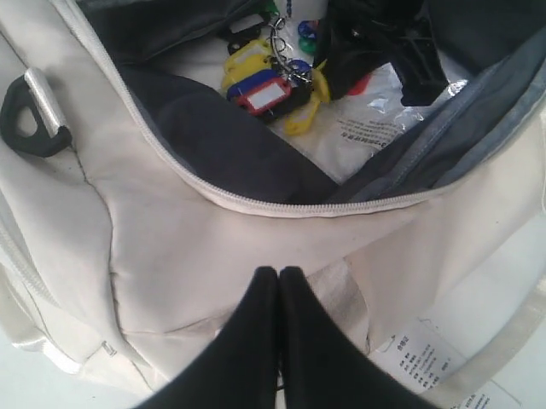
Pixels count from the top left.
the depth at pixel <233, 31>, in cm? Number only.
37.4
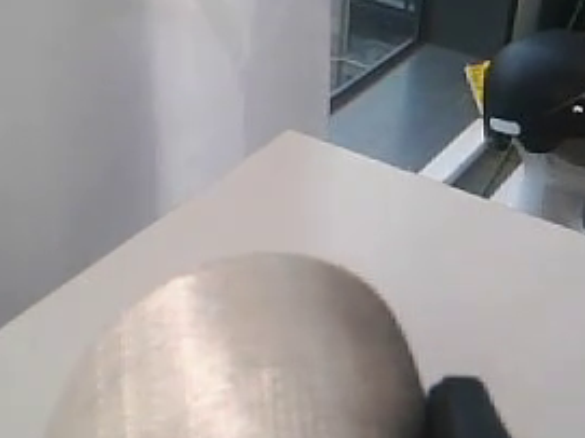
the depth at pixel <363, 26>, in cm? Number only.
371.4
